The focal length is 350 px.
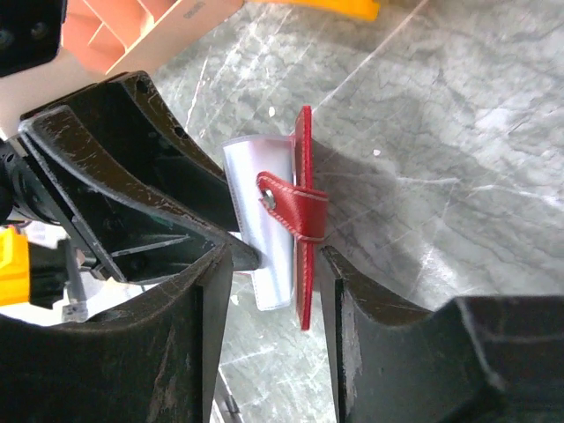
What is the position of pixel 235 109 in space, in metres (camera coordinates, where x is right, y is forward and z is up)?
(-0.044, 0.289, 0.083)

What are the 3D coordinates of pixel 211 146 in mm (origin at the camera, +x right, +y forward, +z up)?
(-71, 320, 58)

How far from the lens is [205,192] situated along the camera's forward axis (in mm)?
211

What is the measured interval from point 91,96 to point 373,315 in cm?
18.2

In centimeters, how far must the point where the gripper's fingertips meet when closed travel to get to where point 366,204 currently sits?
6.8

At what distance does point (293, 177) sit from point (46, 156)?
113mm

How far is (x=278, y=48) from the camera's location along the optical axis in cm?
24.6

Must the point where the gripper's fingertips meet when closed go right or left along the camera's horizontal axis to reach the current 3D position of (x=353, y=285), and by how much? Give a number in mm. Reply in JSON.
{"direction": "right", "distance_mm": 21}

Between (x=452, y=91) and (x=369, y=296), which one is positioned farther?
(x=452, y=91)

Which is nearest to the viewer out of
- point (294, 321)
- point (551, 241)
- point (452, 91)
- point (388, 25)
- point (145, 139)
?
point (551, 241)

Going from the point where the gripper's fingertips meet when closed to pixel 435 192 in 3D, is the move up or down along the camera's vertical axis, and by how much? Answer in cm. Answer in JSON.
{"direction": "up", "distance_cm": 2.5}

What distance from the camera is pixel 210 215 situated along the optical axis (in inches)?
8.66

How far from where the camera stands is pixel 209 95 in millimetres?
322

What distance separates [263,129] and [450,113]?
14.0 cm

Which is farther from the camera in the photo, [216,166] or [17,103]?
[216,166]

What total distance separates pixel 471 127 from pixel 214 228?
13.0cm

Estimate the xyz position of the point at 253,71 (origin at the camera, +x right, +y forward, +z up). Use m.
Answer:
(-0.028, 0.270, 0.107)

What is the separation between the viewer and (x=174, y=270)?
0.19 meters

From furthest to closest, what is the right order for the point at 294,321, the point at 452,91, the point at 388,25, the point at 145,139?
the point at 294,321, the point at 145,139, the point at 388,25, the point at 452,91

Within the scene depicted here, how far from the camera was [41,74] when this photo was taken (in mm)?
172

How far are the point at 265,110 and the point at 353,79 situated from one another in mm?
82

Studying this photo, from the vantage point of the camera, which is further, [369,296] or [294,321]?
[294,321]

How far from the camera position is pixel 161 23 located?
303 millimetres

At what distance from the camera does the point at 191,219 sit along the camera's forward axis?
173 mm

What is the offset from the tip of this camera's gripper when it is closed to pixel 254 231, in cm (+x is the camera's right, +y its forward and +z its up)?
(-1.4, 2.5, 0.6)

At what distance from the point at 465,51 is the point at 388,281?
0.382ft

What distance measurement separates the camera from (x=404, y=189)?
177 millimetres
